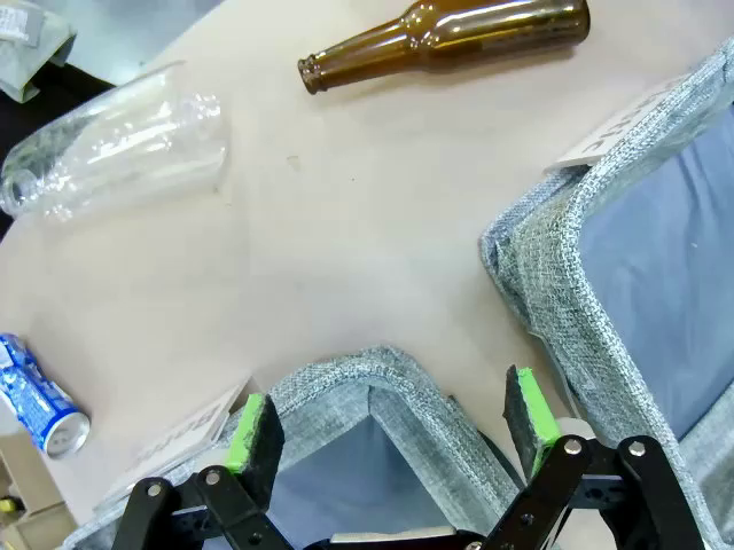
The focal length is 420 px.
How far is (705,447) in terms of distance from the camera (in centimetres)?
19.5

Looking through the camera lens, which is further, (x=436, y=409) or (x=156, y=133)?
(x=156, y=133)

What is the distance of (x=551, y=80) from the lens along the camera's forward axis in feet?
0.807

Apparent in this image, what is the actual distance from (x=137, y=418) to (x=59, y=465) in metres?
0.137

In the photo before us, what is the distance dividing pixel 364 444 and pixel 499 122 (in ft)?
0.729

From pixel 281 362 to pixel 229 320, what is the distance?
46 mm

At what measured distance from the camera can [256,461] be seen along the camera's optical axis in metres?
0.105

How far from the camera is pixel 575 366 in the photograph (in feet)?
0.529

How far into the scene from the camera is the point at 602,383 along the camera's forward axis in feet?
0.485

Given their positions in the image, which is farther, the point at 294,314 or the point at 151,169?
the point at 151,169

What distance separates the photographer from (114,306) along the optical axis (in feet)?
0.947

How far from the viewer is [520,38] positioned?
0.220 m

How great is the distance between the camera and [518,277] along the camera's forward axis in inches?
7.67

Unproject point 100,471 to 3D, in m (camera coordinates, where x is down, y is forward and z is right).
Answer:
(0.165, 0.281, -0.232)

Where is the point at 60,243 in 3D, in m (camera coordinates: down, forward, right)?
(-0.035, 0.307, -0.282)

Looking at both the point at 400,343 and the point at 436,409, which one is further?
the point at 400,343

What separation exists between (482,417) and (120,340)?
269 mm
